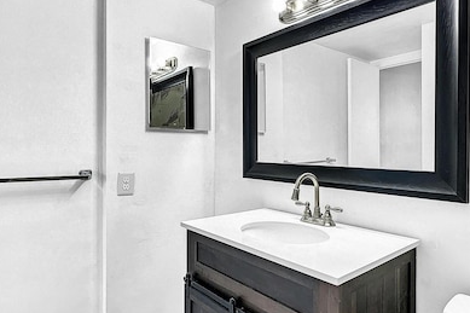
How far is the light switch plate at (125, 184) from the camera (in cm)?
183.7
